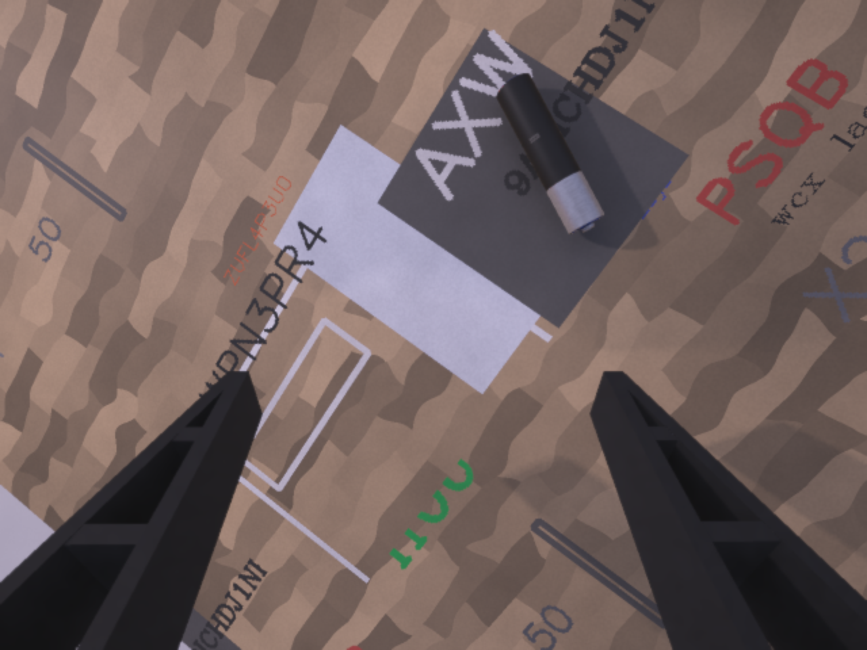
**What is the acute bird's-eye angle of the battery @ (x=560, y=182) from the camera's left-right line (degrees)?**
61°

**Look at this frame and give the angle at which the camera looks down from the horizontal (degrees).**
77°

